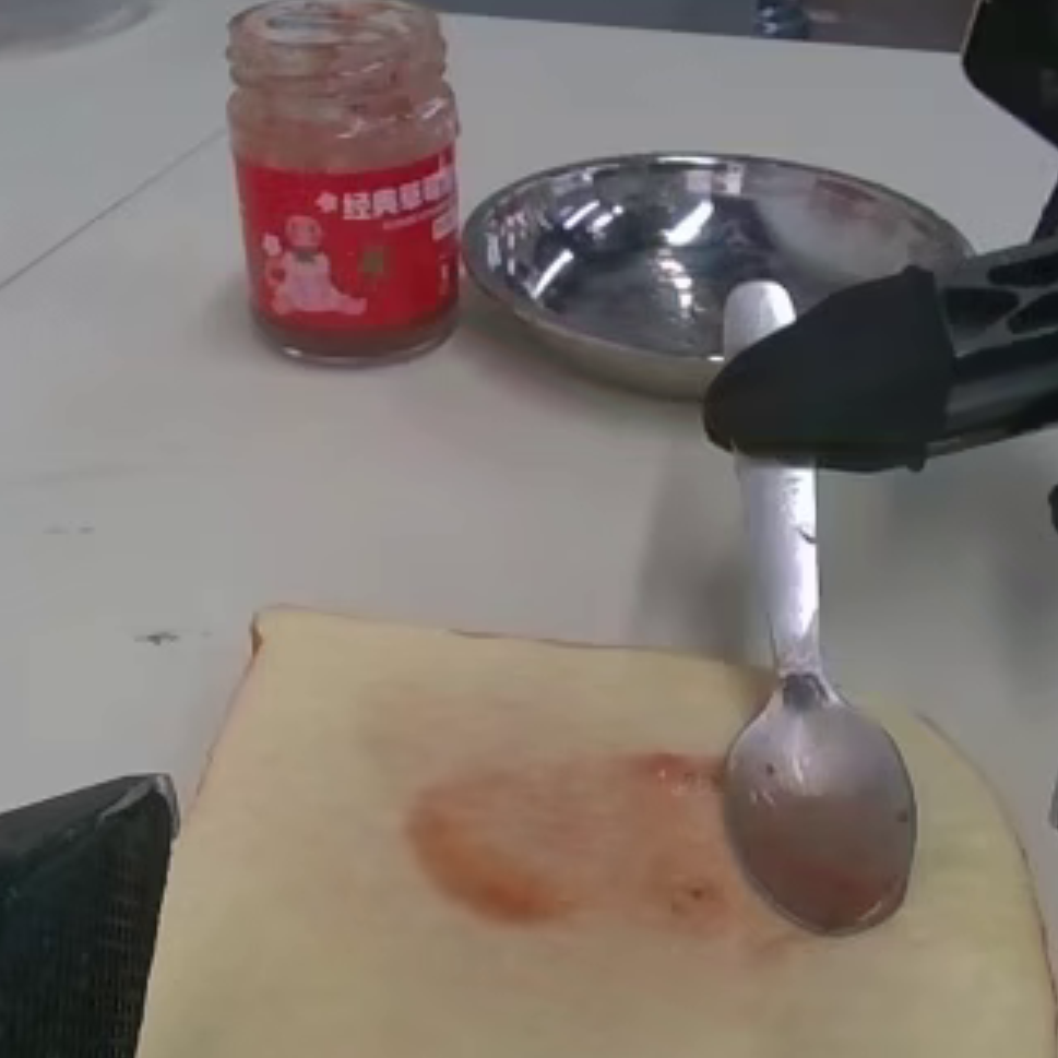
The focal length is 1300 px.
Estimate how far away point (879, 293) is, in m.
0.212
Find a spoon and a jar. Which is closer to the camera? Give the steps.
Spoon: at (817, 791), depth ~ 20.7 cm
Jar: at (342, 109), depth ~ 30.7 cm
Comparison: 20.7 < 30.7
Closer: spoon
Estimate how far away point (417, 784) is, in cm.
21.5
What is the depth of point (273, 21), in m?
0.313
